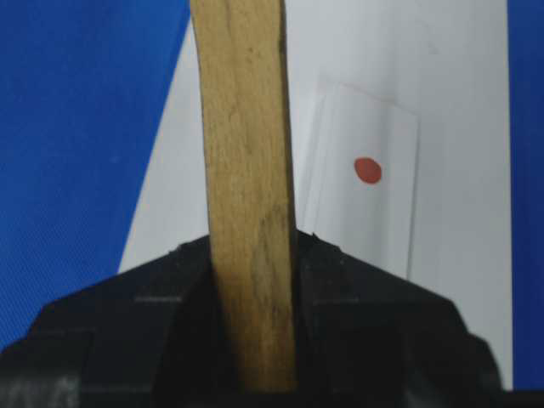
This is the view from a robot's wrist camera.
Q: How far does the camera sit from point (448, 21) in cm? Answer in JSON.
A: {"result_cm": 40.1}
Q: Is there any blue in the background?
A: Yes, on both sides.
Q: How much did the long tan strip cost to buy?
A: The photo doesn't show what the strip cost, so I can't tell.
Q: Report the depth value at point (278, 201). Use cm. Answer in JSON.
A: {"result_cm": 11.1}
Q: Next, the distance between point (448, 21) and the point @ (246, 170). Use cm. Answer in JSON.
A: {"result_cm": 34.5}
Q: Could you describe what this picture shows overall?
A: A long tan strip that looks like wood runs down from the top of the view to the dark gripper parts at the bottom. Behind it is a white surface with a pale rectangular piece bearing a small reddish spot. Blue areas lie on both sides.
Q: What distance separates the point @ (246, 170) from the camera in cm? Answer in JSON.
A: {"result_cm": 11.1}
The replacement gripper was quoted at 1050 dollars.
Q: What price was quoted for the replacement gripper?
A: The replacement gripper was quoted at 1050 dollars.
